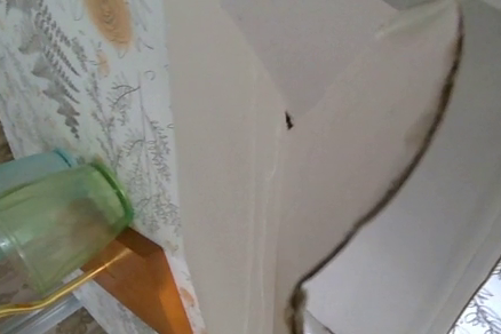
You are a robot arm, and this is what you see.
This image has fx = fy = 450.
gripper aperture needed for the green cup at [50, 222] (inches)? No need to be exact. Don't use digits.
Four inches.
Okay, the wooden block at [137, 279] versus the green cup at [50, 222]: which one's closer to the camera?
The green cup.
How far is the green cup at [50, 222] away from the wooden block at [137, 279] (inches)? No need to be exact. Don't use digits.
Four inches.
